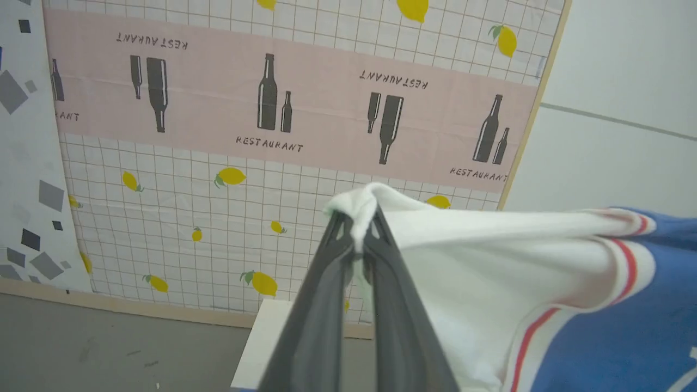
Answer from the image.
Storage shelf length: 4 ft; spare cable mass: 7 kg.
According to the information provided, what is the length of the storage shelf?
The storage shelf is 4 ft long.
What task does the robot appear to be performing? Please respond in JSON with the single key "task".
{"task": "lifting or handling a piece of fabric"}
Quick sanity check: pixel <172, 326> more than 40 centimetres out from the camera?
Yes
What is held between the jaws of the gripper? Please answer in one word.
Fabric
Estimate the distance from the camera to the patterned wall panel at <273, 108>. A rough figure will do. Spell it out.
Sixty-seven centimetres
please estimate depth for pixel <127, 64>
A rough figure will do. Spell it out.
Sixty-one centimetres
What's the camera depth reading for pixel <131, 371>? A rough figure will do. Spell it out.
Seventy centimetres
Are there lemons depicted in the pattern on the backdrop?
Yes, there are lemons.
